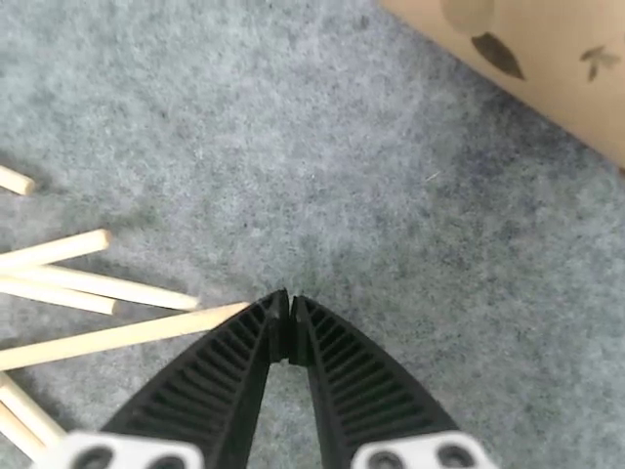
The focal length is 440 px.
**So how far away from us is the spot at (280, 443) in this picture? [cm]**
13.2 cm.

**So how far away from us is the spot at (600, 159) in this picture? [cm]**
13.6 cm.

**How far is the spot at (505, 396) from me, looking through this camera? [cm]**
13.1 cm.

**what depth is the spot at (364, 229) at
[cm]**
13.7 cm.

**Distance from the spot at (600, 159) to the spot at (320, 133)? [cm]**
8.7 cm.

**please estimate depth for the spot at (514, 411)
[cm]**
13.1 cm.

